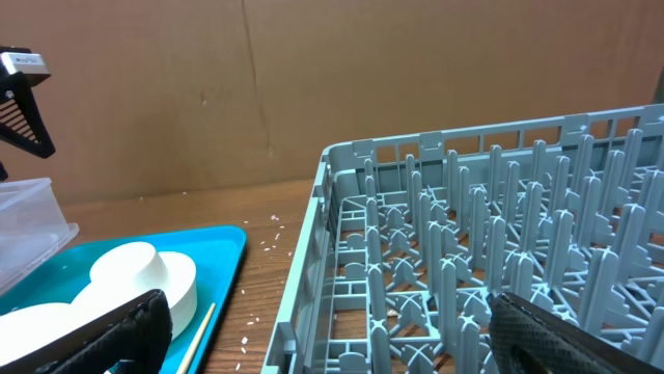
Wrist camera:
> Sliding the camera sideways to get the grey rack seen at (x=531, y=219) out of the shot quickest, which way should it move, right or left?
left
> If one arm comes in from the left edge of the photo and another from the right, which arm is nearer to the grey rack seen at (x=531, y=219), right or left?
right
